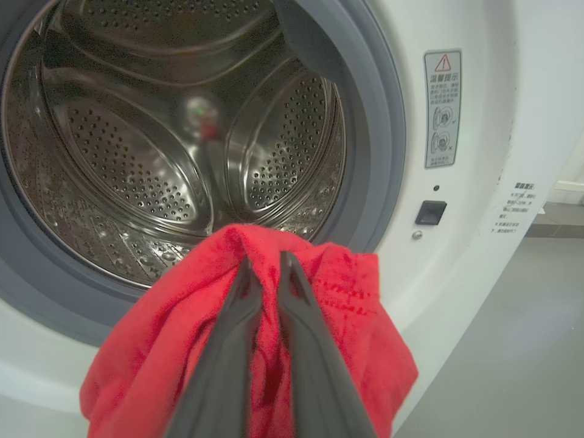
Operator: Which one's further back, the spot at (89, 186) or the spot at (471, 110)?
Robot: the spot at (89, 186)
Operator: Could you estimate how far the spot at (475, 407) is from the camera, in centimeters?
Robot: 62.0 cm
Operator: As seen in the photo, which lies farther from the camera: the spot at (163, 106) or the spot at (40, 272)?
Robot: the spot at (163, 106)
Operator: In this photo, does the spot at (160, 28) lie less than 90 cm from the point the shot was taken from? (Y/N)
Robot: Y
Operator: What's the range from the camera to the spot at (27, 259), in centimeters?
Robot: 22.7 cm
